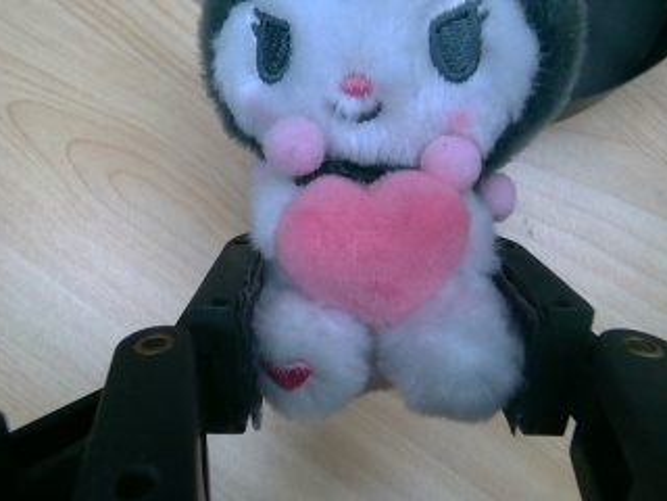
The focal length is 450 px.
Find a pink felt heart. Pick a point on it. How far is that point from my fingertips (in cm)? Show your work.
Where the fingertips would meet: pixel (368, 276), depth ≈ 11.2 cm
Pink felt heart: pixel (372, 241), depth ≈ 5.9 cm
Forward = object depth - fingertip depth = 5.9 - 11.2 = -5.3 cm
Right of the fingertips ≈ -0.4 cm
Down from the fingertips ≈ -0.8 cm
Straight-line distance = √(forward² + right² + down²) = √((-5.3)² + (-0.4)² + (-0.8)²) = 5.4 cm
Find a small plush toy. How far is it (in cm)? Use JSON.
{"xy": [380, 94], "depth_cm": 6.3}
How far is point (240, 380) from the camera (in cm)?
7.2
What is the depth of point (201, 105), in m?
0.184
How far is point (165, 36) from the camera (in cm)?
18.6
